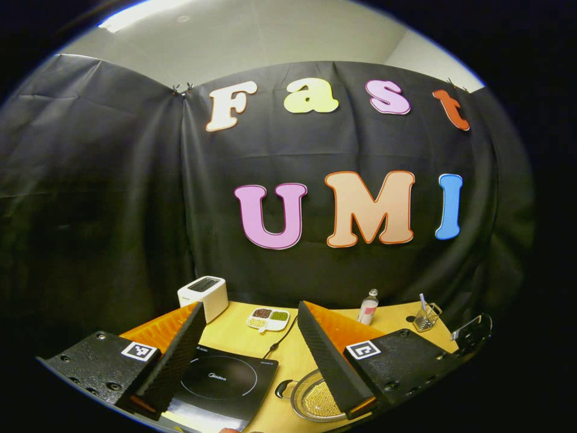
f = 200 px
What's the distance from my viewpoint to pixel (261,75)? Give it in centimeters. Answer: approx. 73.1 cm
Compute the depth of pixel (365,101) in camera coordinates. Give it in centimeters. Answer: approx. 66.3 cm
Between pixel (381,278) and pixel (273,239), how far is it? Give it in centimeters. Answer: approx. 51.2 cm
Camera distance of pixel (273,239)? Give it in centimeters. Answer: approx. 77.0 cm
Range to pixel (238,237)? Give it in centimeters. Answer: approx. 80.4 cm
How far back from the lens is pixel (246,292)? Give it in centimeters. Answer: approx. 82.2 cm
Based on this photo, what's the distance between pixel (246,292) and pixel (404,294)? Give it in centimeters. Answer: approx. 76.4 cm
